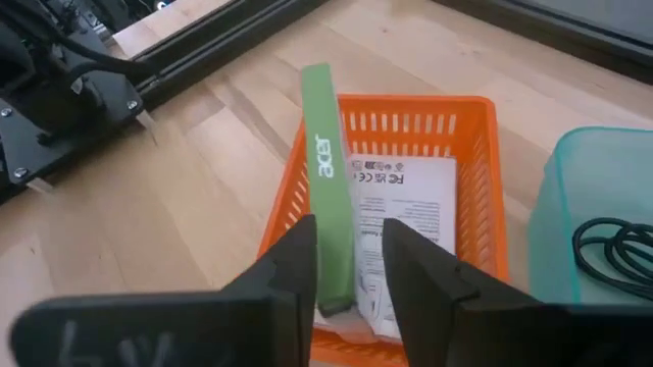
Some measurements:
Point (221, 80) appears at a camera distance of 34.4 cm.
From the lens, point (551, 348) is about 4.0 cm away.
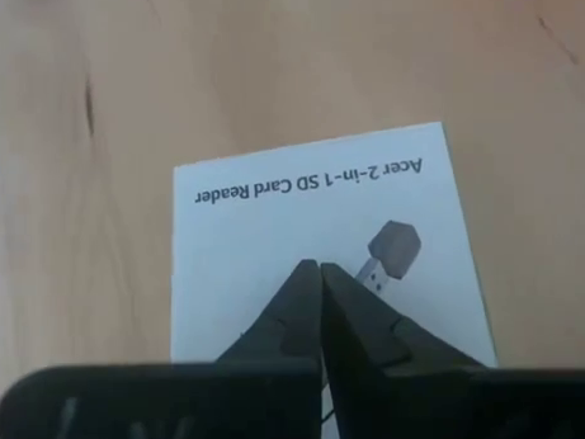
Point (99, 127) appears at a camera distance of 15.8 cm.
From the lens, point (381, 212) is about 12.1 cm away.
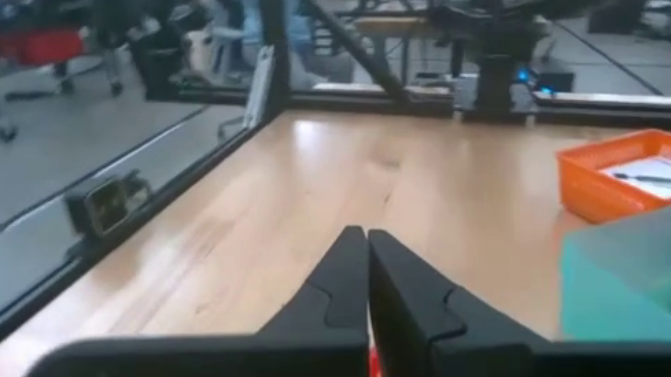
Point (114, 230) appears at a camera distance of 41.7 cm.
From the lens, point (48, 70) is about 341.6 cm away.
